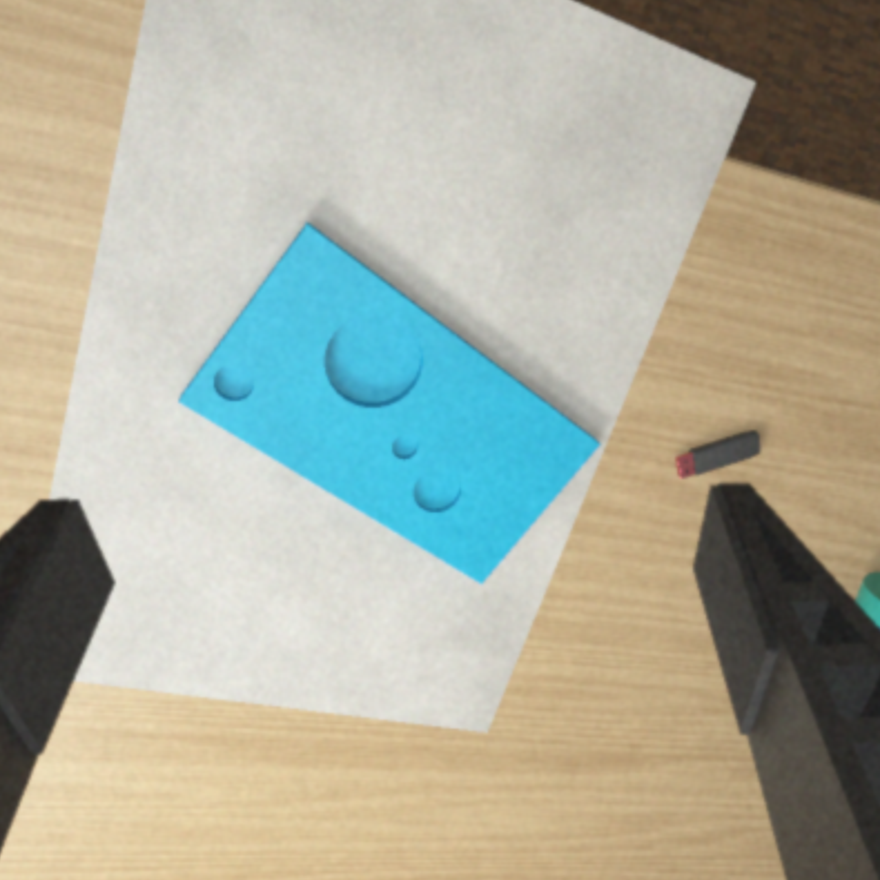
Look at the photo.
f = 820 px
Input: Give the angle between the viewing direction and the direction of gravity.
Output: 25°
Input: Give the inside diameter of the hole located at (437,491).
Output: 0.026 m
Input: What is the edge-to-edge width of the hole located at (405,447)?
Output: 0.014 m
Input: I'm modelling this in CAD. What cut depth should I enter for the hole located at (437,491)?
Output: 0.005 m
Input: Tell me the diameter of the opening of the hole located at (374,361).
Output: 0.048 m
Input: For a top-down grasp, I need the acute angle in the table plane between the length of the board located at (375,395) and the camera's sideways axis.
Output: 38°
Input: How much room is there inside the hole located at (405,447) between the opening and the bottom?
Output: 0.005 m
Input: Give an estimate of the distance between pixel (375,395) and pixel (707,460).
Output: 0.191 m
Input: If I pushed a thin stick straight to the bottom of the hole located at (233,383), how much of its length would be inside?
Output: 0.006 m
